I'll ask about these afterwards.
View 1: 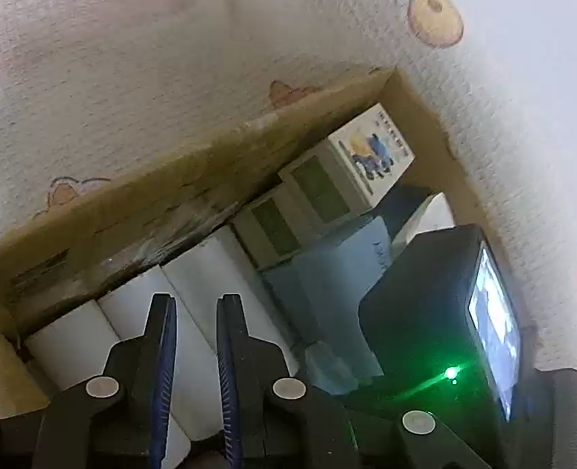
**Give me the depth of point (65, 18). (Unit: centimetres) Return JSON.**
{"answer_cm": 29.4}

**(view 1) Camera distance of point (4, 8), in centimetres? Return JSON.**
{"answer_cm": 24.5}

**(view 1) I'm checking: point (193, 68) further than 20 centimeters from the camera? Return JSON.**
{"answer": true}

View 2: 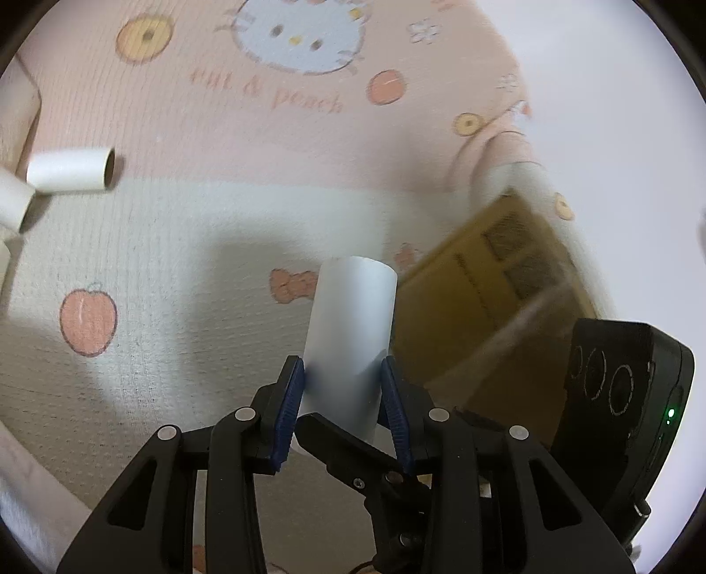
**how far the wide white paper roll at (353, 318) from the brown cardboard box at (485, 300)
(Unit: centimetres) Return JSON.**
{"answer_cm": 14.0}

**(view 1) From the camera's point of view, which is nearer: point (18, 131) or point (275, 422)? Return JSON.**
{"answer": "point (275, 422)"}

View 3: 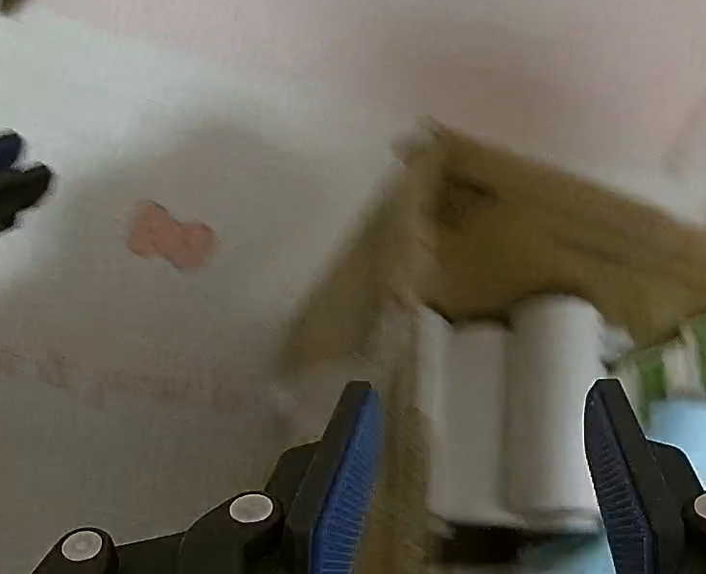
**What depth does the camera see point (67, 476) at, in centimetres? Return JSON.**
{"answer_cm": 30.6}

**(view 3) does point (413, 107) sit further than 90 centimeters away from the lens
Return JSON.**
{"answer": false}

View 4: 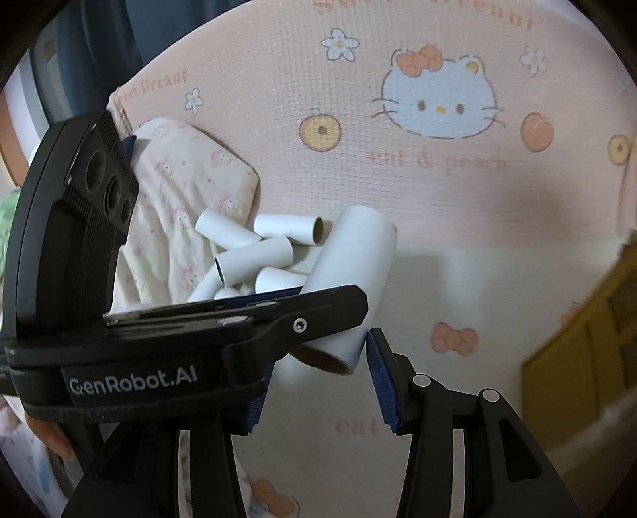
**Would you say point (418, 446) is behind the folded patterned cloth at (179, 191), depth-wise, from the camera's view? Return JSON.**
{"answer": false}

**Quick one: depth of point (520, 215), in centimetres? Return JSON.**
{"answer_cm": 27.6}

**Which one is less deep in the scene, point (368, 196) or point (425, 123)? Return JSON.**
{"answer": "point (425, 123)"}

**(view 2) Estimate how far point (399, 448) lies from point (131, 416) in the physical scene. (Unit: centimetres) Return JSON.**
{"answer_cm": 18.4}

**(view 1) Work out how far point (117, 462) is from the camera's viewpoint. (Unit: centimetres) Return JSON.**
{"answer_cm": 6.5}

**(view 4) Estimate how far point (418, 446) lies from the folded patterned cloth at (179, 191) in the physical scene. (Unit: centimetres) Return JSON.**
{"answer_cm": 42.0}

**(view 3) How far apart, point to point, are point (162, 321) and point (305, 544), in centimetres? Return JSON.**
{"answer_cm": 30.9}

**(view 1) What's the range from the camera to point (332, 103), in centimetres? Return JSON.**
{"answer_cm": 22.7}

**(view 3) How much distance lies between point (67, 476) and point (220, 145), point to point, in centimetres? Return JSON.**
{"answer_cm": 25.1}

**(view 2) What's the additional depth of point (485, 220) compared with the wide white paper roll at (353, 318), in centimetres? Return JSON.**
{"answer_cm": 8.2}

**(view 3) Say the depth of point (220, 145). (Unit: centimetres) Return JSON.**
{"answer_cm": 41.9}

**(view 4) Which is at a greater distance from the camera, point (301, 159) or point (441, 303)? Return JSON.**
{"answer": "point (301, 159)"}

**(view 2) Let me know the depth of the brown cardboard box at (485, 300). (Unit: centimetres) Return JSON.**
{"answer_cm": 20.3}

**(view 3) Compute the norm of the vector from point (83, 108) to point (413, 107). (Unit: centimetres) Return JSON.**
{"answer_cm": 25.9}

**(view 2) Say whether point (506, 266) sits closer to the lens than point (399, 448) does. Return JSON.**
{"answer": false}

